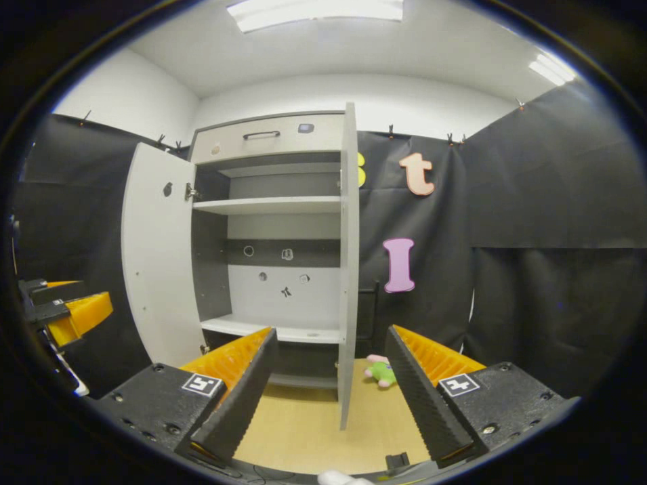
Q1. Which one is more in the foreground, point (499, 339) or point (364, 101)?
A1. point (499, 339)

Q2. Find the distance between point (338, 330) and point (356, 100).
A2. 162.3 cm

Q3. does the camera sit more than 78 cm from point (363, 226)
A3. yes

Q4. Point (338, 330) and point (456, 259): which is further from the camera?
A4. point (456, 259)

